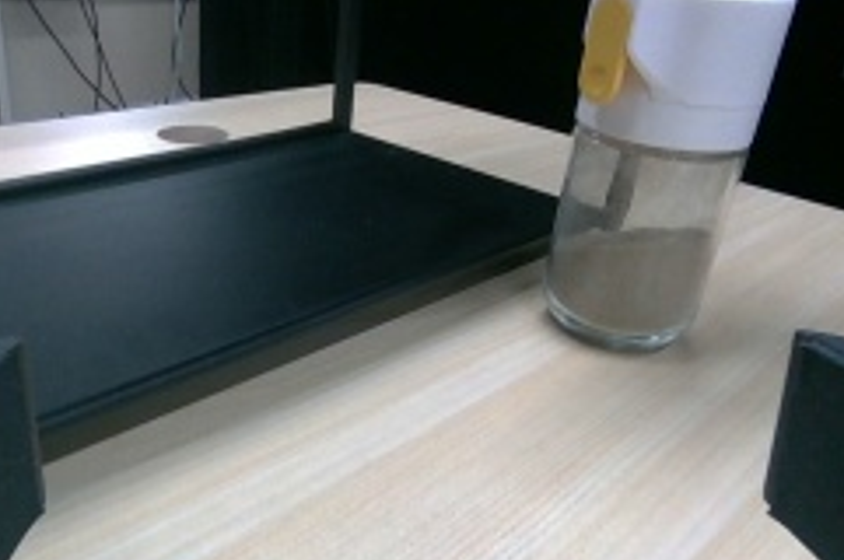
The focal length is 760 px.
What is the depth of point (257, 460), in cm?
21.4
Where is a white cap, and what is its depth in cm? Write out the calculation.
Position in the image: (681, 40)
Edges: (586, 52), (770, 75)
Apparent size = √((770 − 586)² + (75 − 52)²) = 185 px
Physical size ≈ 5.6 cm
Depth = focal length × physical size / apparent size = 760 × 5.6 / 185 = 23.0 cm
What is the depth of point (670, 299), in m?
0.271
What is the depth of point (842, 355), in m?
0.084
